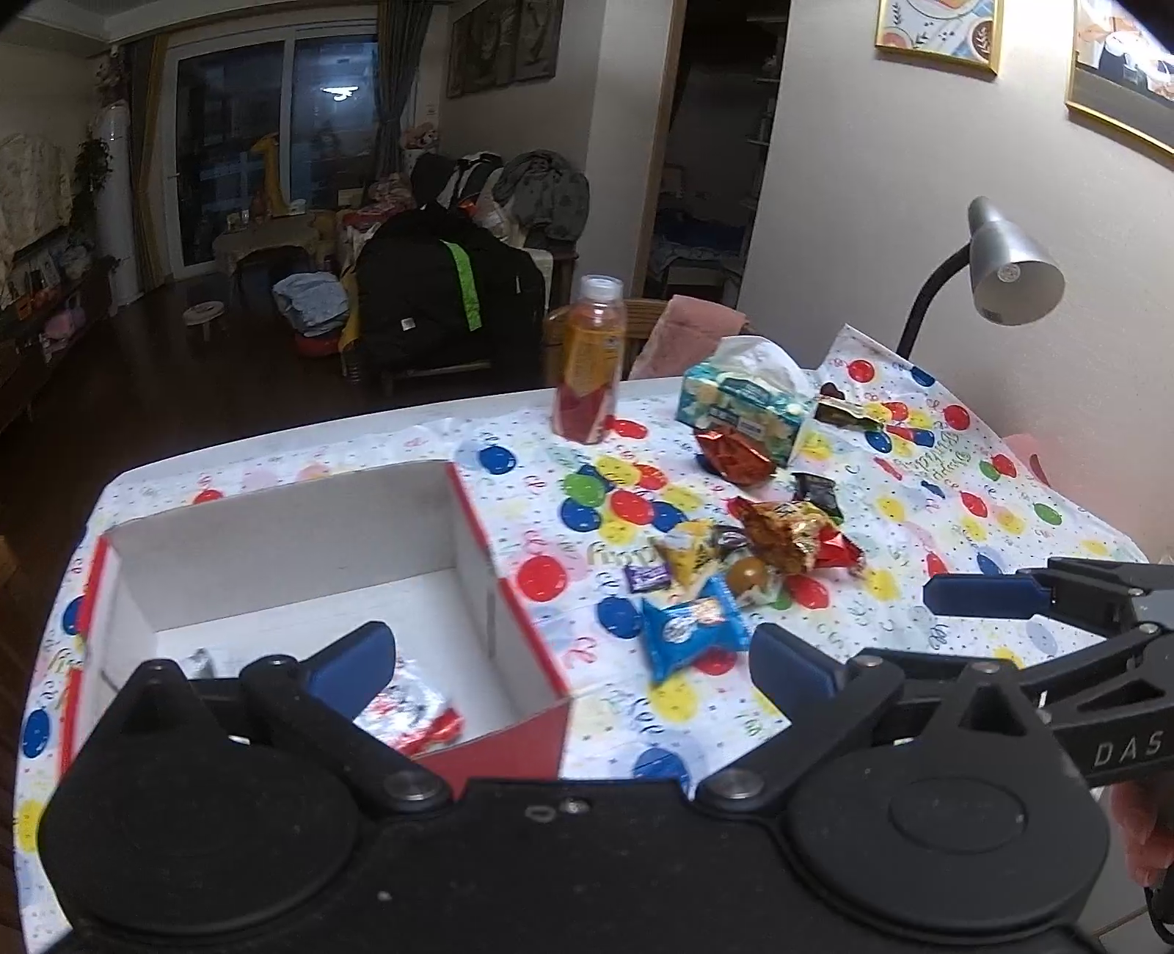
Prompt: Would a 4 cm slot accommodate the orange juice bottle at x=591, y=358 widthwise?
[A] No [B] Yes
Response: [A]

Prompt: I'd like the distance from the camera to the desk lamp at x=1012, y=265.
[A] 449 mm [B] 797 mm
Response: [A]

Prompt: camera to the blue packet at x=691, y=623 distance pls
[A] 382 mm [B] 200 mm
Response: [A]

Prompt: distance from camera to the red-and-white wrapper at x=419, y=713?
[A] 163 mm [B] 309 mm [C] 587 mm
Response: [B]

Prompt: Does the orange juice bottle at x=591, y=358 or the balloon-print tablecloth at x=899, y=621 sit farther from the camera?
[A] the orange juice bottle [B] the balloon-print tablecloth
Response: [A]

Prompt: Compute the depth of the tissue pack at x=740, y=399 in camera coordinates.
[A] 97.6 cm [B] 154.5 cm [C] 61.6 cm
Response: [C]

